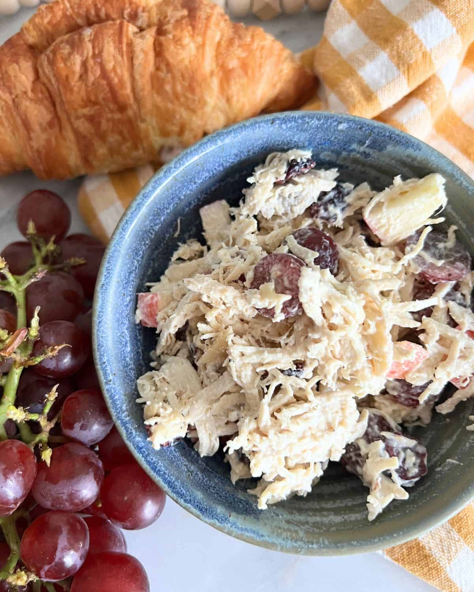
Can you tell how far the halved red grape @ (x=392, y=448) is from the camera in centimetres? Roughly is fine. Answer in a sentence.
The camera is 26 cm from the halved red grape @ (x=392, y=448).

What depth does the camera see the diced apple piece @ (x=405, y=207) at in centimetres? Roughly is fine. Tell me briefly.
Around 27 cm.

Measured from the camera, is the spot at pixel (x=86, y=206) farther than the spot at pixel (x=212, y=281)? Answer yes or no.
yes

